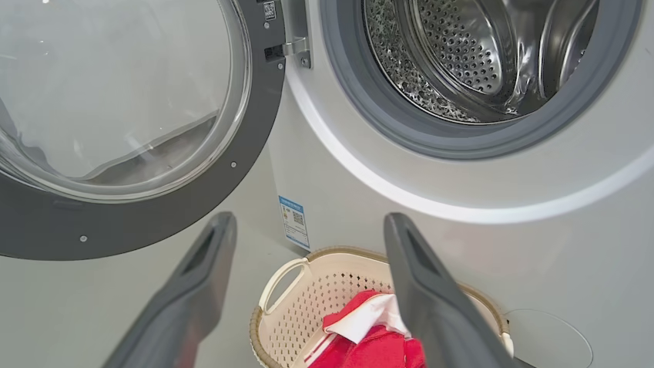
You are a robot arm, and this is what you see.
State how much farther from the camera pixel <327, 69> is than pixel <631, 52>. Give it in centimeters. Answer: Pixel <327, 69> is farther by 19.7 centimeters.
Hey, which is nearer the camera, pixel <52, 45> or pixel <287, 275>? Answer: Should be pixel <52, 45>.
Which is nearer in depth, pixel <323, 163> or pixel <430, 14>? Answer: It looks like pixel <323, 163> is nearer.
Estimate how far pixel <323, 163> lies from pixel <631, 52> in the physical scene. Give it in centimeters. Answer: It comes to 37.0 centimeters.
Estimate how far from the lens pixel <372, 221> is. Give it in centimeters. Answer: I'd estimate 58.2 centimeters.
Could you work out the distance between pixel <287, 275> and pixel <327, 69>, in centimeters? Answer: Roughly 38.9 centimeters in a straight line.
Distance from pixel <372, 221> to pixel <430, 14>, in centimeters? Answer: Looks like 48.3 centimeters.
